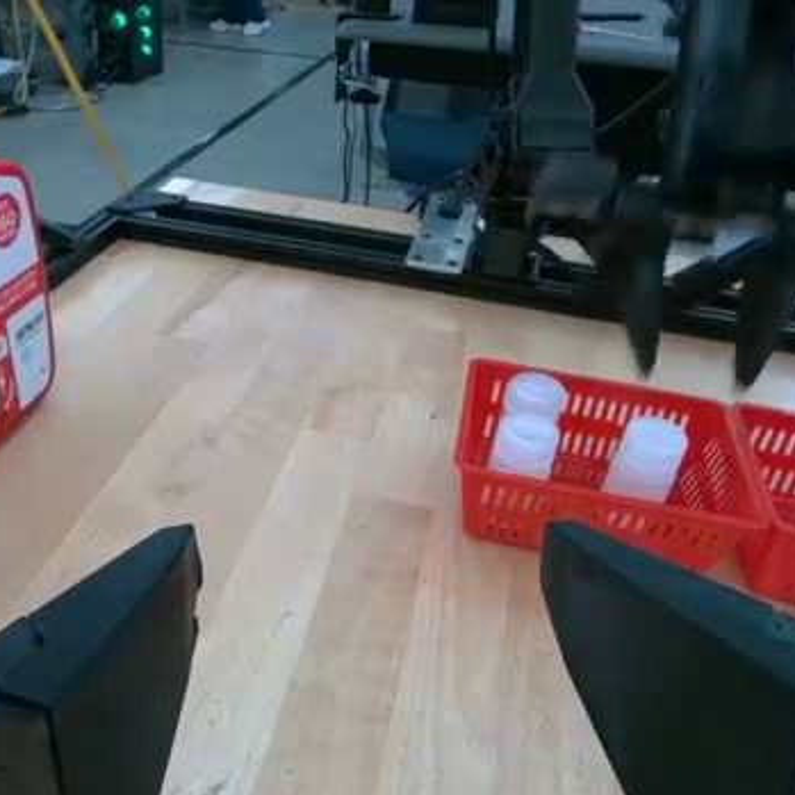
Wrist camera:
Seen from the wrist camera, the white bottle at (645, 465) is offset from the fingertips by 171 mm right.
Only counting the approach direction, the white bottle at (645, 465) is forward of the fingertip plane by 265 mm.
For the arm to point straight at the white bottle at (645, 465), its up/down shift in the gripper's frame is 103 mm down.
